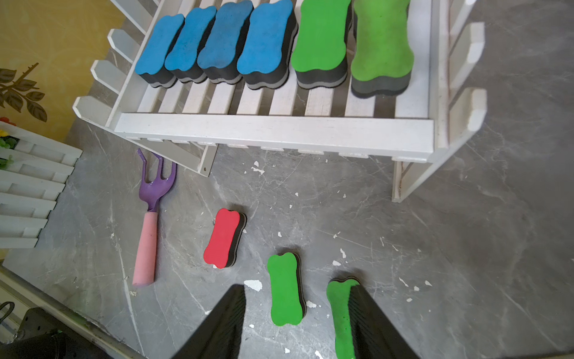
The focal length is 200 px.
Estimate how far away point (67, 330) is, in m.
0.318
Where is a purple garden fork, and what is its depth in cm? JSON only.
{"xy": [152, 190], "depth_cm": 34.9}
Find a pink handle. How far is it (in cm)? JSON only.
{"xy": [144, 272], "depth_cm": 29.4}
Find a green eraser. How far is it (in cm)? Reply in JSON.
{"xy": [288, 308], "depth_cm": 22.9}
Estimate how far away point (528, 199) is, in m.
0.211
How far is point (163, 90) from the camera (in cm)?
22.2
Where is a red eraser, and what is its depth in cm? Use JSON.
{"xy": [220, 252], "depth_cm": 26.8}
